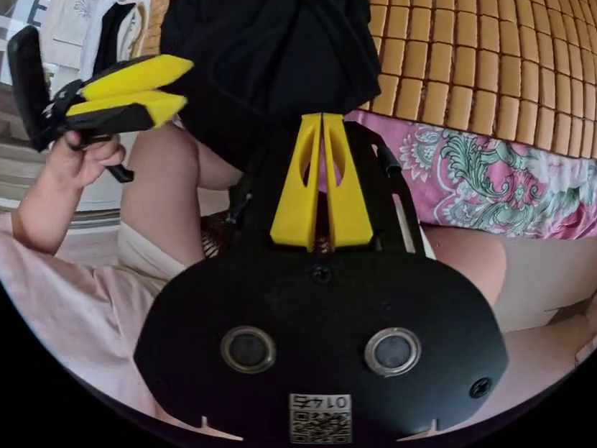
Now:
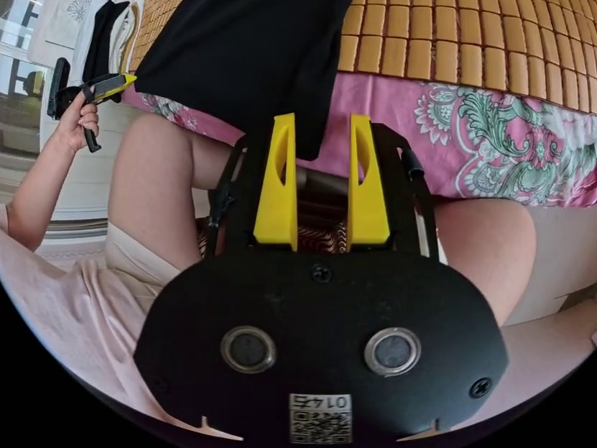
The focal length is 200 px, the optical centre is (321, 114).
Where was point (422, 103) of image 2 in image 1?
[407, 142]
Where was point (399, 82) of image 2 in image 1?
[387, 120]
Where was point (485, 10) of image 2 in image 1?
[483, 48]
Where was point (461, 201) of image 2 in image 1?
[439, 227]
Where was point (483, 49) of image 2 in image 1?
[475, 92]
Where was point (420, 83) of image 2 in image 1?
[407, 123]
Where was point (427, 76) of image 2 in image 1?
[415, 117]
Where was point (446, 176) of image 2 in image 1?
[425, 207]
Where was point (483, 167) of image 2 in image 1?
[459, 203]
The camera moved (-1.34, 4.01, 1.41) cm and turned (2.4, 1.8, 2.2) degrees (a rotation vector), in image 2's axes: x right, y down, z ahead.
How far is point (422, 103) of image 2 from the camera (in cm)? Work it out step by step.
Match in image 1: (407, 142)
Lens distortion: too large to triangulate
Depth by eye ≈ 16.4 cm
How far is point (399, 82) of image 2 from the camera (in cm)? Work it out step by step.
Match in image 1: (387, 120)
Lens distortion: small
With the camera's turn undone = (387, 120) rotated by (-2.4, -1.8, -2.2) degrees = (381, 126)
Parallax in y = 126 − 82 = 44 px
Pixels from centre = 126 − 114 = 12 px
Depth = (focal length × move down − pixels from centre × move ahead) / parallax = (200 × 4.01 − 12 × 1.41) / 44 = (802 − 16.92) / 44 = 785.08 / 44 = 17.8 cm
